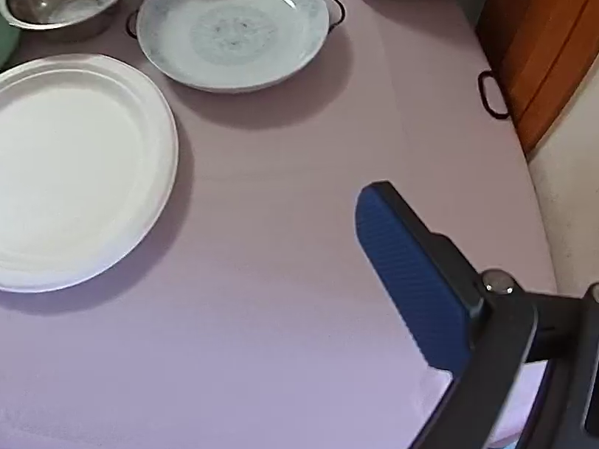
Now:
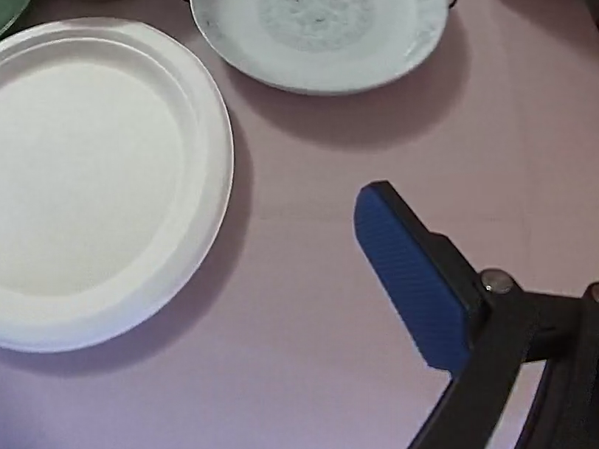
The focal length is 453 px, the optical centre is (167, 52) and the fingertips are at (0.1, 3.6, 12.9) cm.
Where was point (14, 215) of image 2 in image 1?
[12, 204]
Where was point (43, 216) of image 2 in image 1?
[39, 201]
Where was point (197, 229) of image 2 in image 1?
[154, 196]
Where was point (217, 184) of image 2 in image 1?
[167, 164]
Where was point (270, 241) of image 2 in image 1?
[210, 198]
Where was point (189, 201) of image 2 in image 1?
[147, 178]
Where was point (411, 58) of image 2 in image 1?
[302, 61]
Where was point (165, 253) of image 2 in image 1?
[131, 215]
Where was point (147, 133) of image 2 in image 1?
[114, 133]
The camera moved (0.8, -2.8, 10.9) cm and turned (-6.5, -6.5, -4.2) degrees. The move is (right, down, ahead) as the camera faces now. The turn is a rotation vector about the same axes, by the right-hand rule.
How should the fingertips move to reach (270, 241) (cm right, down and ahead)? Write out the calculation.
Same point in image 1: (210, 198)
Lens distortion: too large to triangulate
Depth ≈ 22.4 cm
Right of the camera ≈ 5.5 cm
Down from the camera ≈ 10.2 cm
Offset = (right, down, depth) - fingertips = (5.5, 10.2, 22.4) - (0.1, 3.6, 12.9) = (5.4, 6.6, 9.5) cm
Is that point where the fingertips would close? no
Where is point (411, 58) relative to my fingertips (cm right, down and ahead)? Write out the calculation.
Same point in image 1: (302, 61)
Lens distortion: too large to triangulate
Depth ≈ 24.8 cm
Right of the camera ≈ 14.9 cm
Down from the camera ≈ 0.4 cm
Offset = (right, down, depth) - fingertips = (14.9, 0.4, 24.8) - (0.1, 3.6, 12.9) = (14.8, -3.2, 11.9) cm
Is that point where the fingertips would close? no
